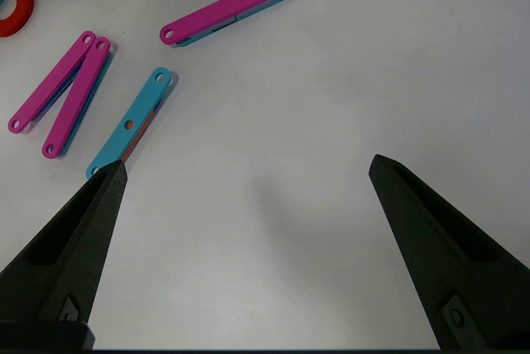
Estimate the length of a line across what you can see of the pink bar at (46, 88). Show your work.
Real size ≈ 12.9 cm
Opposite edges: (11, 131), (94, 33)
Size in pixels = √((94 - 11)² + (131 - 33)²) = 128 px
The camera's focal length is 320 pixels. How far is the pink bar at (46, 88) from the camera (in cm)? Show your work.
Distance from the camera = focal length × real size / size in pixels = 320 × 12.9 / 128 = 32.2 cm
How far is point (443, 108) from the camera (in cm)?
22.4
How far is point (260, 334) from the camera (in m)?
0.220
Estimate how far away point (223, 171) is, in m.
0.257
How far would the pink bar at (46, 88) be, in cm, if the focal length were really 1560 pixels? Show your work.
Distance from the camera = focal length × real size / size in pixels = 1560 × 12.9 / 128 = 157.2 cm
